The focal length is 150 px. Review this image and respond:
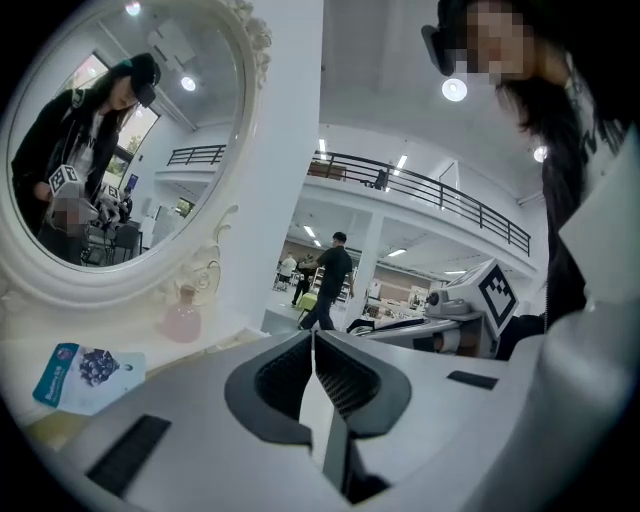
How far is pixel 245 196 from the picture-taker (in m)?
0.433

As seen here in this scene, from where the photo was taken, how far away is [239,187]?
0.386 m

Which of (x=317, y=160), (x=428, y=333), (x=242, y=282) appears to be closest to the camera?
(x=428, y=333)

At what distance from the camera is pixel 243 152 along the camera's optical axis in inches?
13.47

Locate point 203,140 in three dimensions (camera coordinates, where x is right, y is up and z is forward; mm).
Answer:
(-3569, 3613, 3324)

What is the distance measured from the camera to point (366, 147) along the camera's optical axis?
3.819 metres

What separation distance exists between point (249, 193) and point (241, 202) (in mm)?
49

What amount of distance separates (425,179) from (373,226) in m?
2.322

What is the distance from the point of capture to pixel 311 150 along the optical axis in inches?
38.64

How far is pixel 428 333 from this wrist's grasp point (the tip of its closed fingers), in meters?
0.095

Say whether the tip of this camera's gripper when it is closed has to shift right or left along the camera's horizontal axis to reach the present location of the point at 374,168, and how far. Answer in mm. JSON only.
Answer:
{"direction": "right", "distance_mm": 1406}

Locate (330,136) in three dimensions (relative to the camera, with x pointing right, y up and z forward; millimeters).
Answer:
(371, 3573, 3801)

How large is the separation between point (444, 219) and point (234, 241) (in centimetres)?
385.9

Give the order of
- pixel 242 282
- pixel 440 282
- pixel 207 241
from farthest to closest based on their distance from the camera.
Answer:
pixel 440 282
pixel 242 282
pixel 207 241

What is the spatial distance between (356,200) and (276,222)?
2518 mm

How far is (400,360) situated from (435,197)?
477.1 centimetres

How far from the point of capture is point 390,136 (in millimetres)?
3336

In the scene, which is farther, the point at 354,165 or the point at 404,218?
the point at 354,165

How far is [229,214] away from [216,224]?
0.176ft

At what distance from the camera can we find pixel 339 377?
0.230ft

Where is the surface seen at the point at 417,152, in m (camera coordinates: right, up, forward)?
(2.926, 3.057, 3.451)

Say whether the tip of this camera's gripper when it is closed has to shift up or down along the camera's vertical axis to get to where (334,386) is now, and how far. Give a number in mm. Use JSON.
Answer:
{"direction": "down", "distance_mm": 25}

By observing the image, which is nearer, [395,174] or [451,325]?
[451,325]

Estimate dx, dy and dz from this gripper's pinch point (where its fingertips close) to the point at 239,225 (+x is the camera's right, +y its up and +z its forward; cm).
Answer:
(-26.2, 15.3, 34.1)

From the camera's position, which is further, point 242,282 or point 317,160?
point 317,160

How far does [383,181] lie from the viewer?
3.150m

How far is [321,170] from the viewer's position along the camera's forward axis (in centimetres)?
322.5
